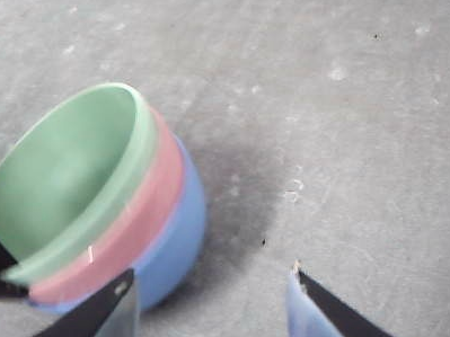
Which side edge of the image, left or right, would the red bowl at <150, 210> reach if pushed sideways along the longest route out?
Right.
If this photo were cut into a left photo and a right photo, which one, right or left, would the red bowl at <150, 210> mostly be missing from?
Right.
